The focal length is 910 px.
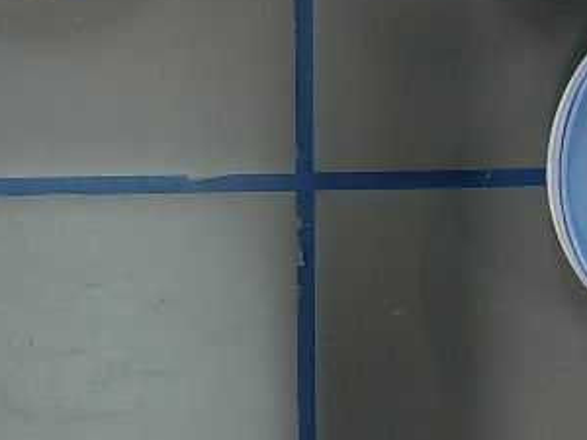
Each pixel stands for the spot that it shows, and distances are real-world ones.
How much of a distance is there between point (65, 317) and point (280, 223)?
13.0 cm

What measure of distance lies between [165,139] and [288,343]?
0.435 feet

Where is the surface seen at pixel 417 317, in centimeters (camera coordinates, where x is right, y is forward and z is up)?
(7.0, 51.3, -5.5)

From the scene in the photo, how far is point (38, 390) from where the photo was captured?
0.508m

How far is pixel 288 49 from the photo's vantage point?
1.622 feet

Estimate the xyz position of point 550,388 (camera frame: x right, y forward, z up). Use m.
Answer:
(0.146, 0.521, -0.095)

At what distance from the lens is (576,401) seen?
0.523m

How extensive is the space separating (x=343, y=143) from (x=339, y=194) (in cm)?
2.8

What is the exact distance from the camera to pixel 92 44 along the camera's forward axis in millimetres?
489

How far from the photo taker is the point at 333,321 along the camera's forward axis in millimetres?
511

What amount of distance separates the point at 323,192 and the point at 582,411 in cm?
19.4

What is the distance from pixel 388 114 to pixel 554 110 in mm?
93

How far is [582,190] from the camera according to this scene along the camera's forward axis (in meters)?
0.496

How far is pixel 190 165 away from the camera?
498mm

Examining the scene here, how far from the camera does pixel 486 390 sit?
520 millimetres

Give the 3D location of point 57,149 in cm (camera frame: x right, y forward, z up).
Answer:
(-12.9, 49.4, 3.9)

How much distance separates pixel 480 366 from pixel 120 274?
209 millimetres

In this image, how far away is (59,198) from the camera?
49.7 cm
